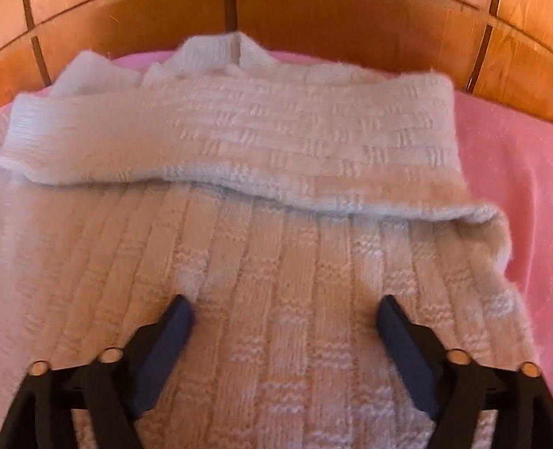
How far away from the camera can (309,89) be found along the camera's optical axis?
0.657ft

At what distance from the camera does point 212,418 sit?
3.54 inches

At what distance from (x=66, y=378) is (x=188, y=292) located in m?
0.068

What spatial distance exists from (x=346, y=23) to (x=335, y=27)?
0.017 meters

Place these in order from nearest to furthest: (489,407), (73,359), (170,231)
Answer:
(489,407)
(73,359)
(170,231)

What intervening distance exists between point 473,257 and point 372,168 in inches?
3.00

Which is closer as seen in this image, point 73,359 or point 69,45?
point 73,359

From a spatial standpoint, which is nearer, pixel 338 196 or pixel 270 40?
pixel 338 196

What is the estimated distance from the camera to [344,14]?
12.43 inches

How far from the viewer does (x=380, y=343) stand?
0.108 metres

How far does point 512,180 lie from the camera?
0.182 metres

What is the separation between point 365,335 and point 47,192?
0.735ft

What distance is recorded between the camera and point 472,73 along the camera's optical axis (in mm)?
347

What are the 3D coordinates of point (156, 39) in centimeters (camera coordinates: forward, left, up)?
(34.6, 18.8, 29.0)

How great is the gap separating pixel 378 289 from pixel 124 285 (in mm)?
117

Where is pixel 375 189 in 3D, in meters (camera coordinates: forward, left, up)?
(0.145, -0.053, 0.019)

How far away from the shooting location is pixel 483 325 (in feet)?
0.327

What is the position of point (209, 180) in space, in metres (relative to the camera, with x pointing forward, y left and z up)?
(0.153, 0.037, 0.025)

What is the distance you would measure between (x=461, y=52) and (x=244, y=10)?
345 mm

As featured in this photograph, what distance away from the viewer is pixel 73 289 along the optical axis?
0.115m

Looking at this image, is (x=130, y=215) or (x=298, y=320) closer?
(x=298, y=320)

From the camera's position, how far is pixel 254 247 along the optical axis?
0.136m

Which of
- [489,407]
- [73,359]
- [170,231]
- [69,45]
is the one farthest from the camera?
[69,45]
